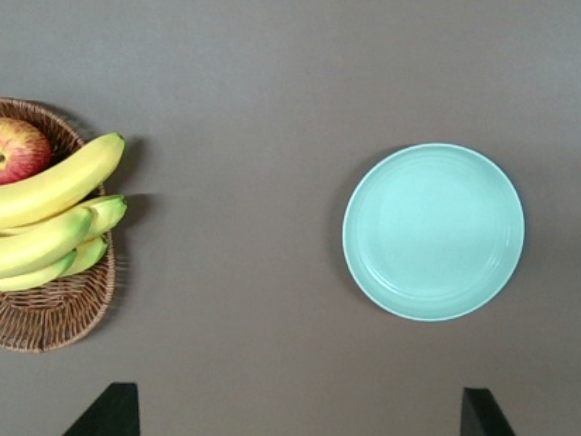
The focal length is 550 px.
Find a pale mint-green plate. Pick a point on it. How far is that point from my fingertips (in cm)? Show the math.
Where the fingertips would meet: at (301, 418), depth ≈ 16.4 cm
Pale mint-green plate: at (433, 219), depth ≈ 61.2 cm
Ahead = object depth − fingertip depth = 61.2 − 16.4 = 44.8 cm
Right of the fingertips ≈ 12.0 cm
Down from the fingertips ≈ -5.4 cm
Total distance = √(ahead² + right² + down²) = √(44.8² + 12.0² + (-5.4)²) = 46.7 cm
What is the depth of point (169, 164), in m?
0.601
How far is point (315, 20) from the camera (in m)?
0.574
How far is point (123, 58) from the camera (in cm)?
57.9
